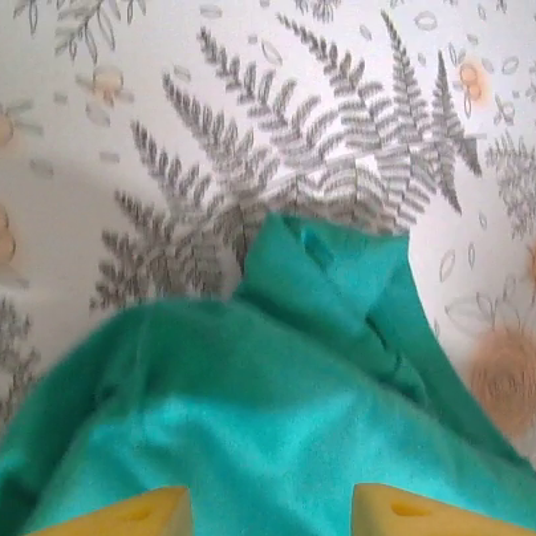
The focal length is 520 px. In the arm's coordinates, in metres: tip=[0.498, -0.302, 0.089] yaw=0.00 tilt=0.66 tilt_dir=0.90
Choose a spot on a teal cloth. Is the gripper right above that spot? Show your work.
Teal cloth: at (275, 405)
Where the gripper would land: (199, 461)
Error right in the picture ≈ 0.018 m
Error up in the picture ≈ 0.014 m
Picture right, in the arm's axes = (cos(yaw), sin(yaw)) = (cos(0.00), sin(0.00)) = (1.000, 0.000)
Picture up, in the arm's axes = (-sin(yaw), cos(yaw)) = (0.000, 1.000)
Move = error right × picture right + error up × picture up = 0.018 × (1.000, 0.000) + 0.014 × (0.000, 1.000) = (0.018, 0.014) m
Target = tip + move = (0.498, -0.302) + (0.018, 0.014) = (0.516, -0.288) m
Length of the move = √(0.018² + 0.014²) = 0.023 m
Lined up (within 0.02 m)? 0.023 ≥ 0.02, so no
